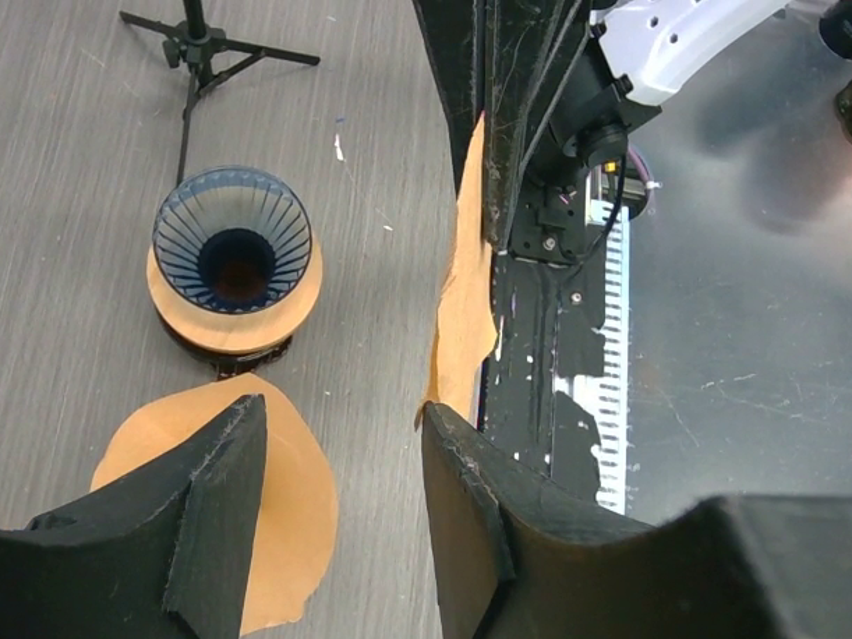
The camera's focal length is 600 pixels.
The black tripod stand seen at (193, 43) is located 0.437 m from the end effector's fingertips.
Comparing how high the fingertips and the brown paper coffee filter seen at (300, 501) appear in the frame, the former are higher.
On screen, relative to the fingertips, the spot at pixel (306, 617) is lower.
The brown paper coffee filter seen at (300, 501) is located 0.130 m from the end effector's fingertips.
